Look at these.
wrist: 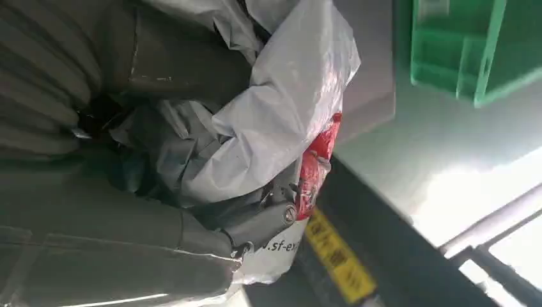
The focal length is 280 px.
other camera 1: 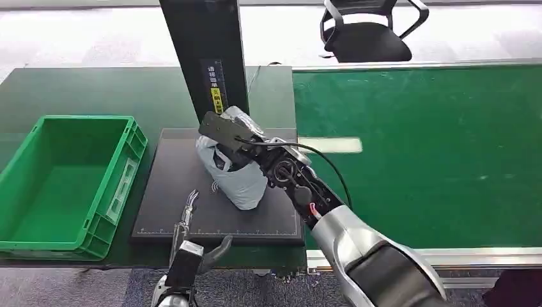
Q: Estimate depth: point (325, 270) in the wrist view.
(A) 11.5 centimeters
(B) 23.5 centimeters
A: (B) 23.5 centimeters
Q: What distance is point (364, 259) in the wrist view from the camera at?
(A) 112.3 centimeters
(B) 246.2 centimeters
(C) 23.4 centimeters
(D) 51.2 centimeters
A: (C) 23.4 centimeters
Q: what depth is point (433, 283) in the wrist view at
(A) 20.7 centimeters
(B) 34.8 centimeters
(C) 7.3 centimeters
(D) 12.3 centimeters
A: (A) 20.7 centimeters
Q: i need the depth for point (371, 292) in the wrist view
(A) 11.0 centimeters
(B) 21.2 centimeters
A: (B) 21.2 centimeters
